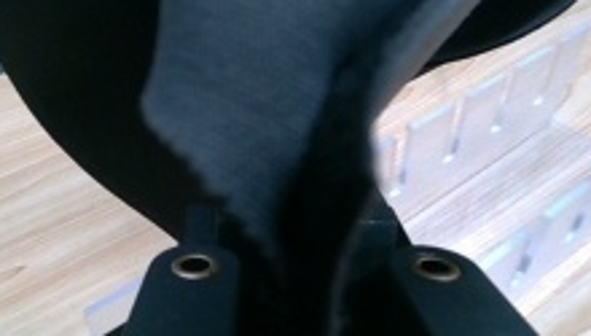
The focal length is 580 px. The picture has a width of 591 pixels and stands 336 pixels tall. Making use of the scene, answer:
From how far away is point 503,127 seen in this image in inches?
12.84

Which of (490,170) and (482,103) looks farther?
(490,170)

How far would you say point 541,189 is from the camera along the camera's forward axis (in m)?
0.326

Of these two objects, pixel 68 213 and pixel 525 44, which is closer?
pixel 68 213

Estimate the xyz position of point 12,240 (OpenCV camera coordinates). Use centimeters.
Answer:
(-14.4, 3.7, 28.0)

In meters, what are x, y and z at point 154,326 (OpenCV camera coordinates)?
(-0.015, 0.017, 0.062)

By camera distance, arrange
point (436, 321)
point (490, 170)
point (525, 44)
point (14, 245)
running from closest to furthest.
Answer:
point (436, 321), point (14, 245), point (490, 170), point (525, 44)

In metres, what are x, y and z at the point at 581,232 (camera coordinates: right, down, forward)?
(0.126, 0.028, 0.275)

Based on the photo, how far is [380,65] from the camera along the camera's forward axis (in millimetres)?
79

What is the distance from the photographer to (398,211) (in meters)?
0.299

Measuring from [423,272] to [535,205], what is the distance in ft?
0.871

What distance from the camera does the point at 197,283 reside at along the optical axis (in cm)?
7.0

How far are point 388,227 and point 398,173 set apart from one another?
191 mm

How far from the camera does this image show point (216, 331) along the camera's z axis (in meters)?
0.062

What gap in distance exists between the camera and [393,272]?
0.074 metres

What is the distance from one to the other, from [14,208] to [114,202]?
53 mm

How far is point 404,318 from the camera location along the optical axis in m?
0.069

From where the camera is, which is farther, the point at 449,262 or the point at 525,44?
the point at 525,44

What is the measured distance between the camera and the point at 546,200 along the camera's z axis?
32.1 centimetres

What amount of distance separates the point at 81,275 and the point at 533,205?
0.231 metres

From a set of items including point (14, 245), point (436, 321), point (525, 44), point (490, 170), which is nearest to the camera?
point (436, 321)

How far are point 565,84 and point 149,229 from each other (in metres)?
0.252
